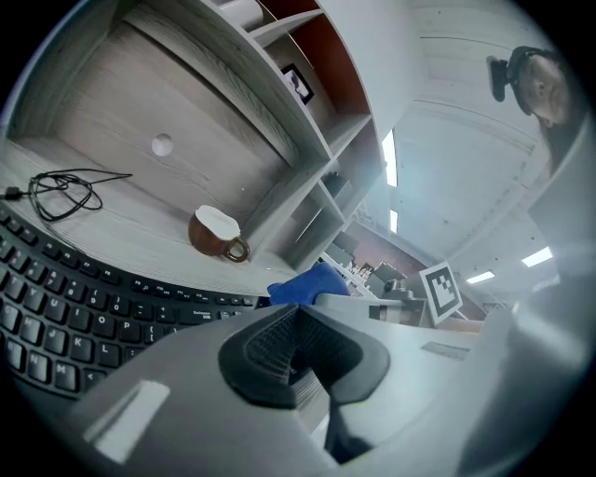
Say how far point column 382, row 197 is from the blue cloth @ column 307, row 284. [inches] Close to 161.1 in.
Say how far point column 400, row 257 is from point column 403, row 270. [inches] Close to 18.5 in.
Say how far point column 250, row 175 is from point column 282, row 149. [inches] Close to 4.6 in.
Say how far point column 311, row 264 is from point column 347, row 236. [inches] Close to 97.7 in.
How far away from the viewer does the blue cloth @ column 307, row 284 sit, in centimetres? Its depth is about 18.0 cm.
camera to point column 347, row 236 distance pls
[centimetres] Somewhere near 281.7 cm.
